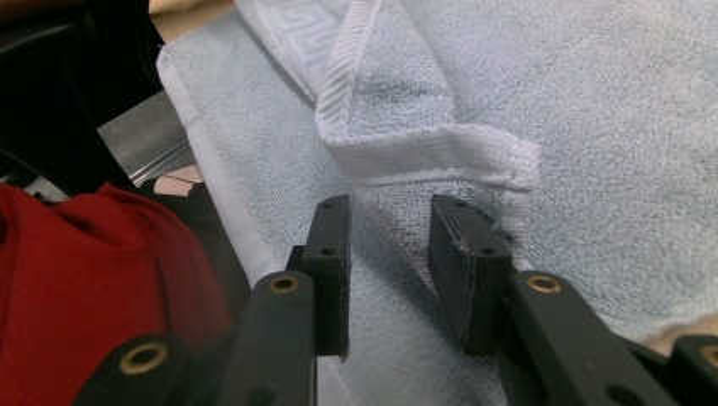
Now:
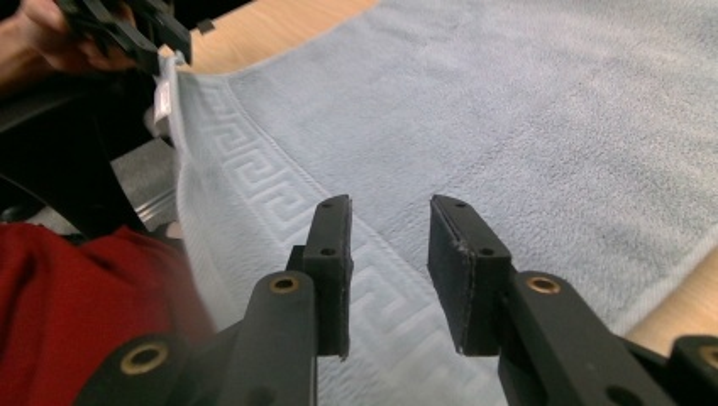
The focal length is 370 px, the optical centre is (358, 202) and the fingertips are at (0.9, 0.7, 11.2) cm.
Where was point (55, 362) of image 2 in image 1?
[25, 334]
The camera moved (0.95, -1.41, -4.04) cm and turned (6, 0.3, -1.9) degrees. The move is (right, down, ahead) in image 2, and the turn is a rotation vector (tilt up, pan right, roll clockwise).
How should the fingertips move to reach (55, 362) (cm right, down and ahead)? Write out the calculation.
Same point in image 1: (25, 334)
Lens distortion: small
With the camera's turn undone = (25, 334) rotated by (-6, -0.3, 1.9) degrees = (2, 368)
Disparity in x = 2 − 55 = -53 px
Pixels from centre = 2 − 358 = -356 px
Depth = (focal length × move right − pixels from centre × move ahead) ÷ disparity = (370 × 0.95 − (-356) × (-4.04)) ÷ (-53) = (351.5 − 1438.24) ÷ (-53) = -1086.74 ÷ (-53) = 20.5 cm
Right of the camera ≈ -17.0 cm
Down from the camera ≈ 9.0 cm
From the fingertips = (right, down, depth) − fingertips = (-17.0, 9.0, 20.5) − (0.9, 0.7, 11.2) = (-17.9, 8.3, 9.3) cm
Is that point where the fingertips would close? no
